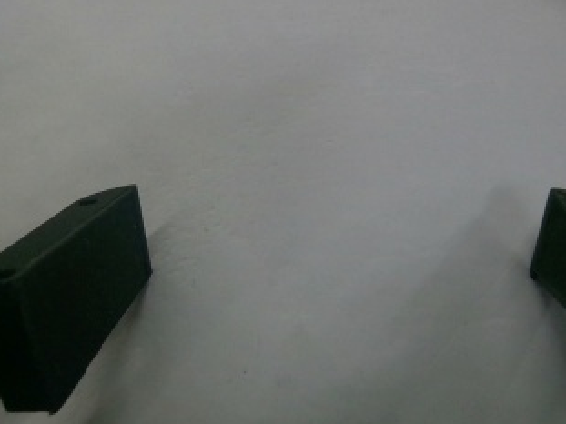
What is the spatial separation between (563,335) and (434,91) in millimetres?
74

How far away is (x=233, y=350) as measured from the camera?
0.291 feet

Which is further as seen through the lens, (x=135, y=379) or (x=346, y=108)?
(x=346, y=108)

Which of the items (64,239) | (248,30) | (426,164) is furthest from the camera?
(248,30)

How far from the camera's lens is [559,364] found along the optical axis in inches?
3.25

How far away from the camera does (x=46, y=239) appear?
0.066m

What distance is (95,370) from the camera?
0.292 feet

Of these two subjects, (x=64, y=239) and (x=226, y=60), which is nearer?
(x=64, y=239)

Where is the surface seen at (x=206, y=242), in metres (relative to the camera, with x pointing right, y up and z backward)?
(-0.019, -0.008, -0.100)

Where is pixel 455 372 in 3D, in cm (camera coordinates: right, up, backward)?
(3.8, -3.5, -8.4)

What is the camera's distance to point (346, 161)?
0.107 metres

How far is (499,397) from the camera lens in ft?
0.265

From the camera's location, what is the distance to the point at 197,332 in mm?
91

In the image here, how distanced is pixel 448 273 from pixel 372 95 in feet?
0.186

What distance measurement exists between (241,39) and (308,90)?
0.098 ft

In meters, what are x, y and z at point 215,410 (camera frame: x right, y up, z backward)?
(-0.014, -0.042, -0.084)

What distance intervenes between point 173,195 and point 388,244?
0.187 feet

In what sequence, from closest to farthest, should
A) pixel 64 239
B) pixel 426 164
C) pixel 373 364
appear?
pixel 64 239
pixel 373 364
pixel 426 164

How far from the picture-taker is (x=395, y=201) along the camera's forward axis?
0.334 feet

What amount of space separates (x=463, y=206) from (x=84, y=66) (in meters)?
0.119

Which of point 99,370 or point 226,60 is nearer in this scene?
point 99,370

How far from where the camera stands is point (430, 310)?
8.9 centimetres

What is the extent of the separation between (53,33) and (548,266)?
156mm
